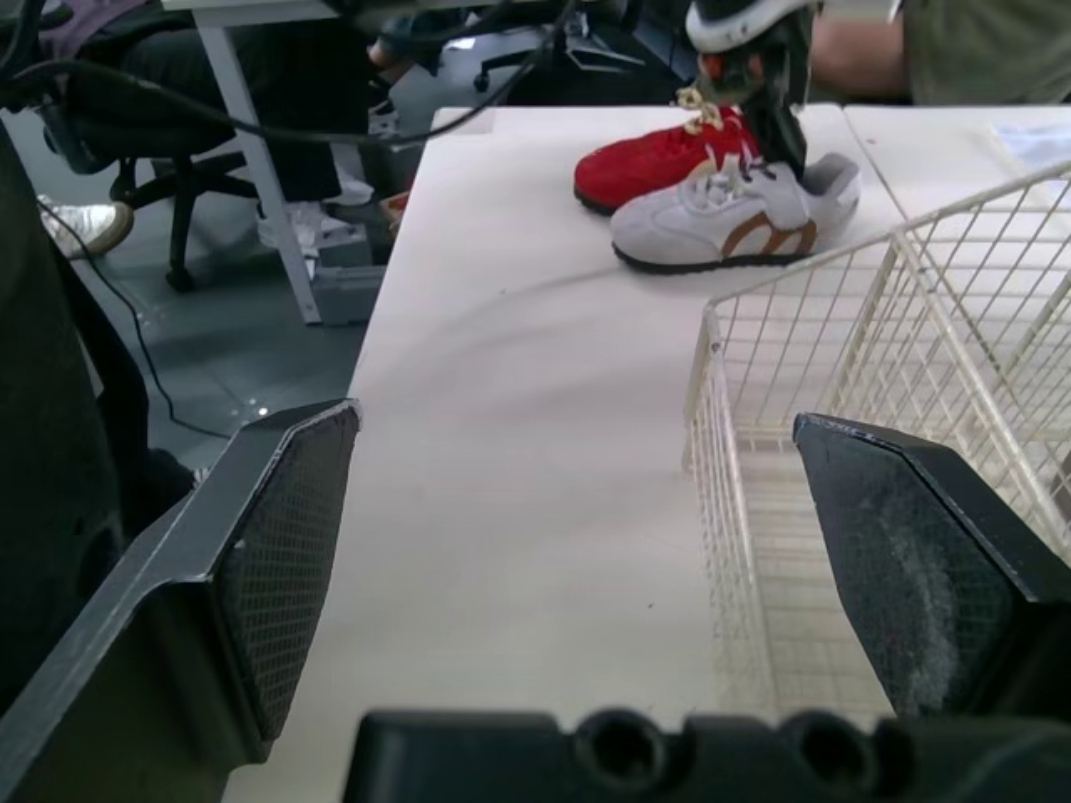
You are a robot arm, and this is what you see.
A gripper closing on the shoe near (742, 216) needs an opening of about 7 centimeters.
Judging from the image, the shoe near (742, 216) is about 16 centimeters long.
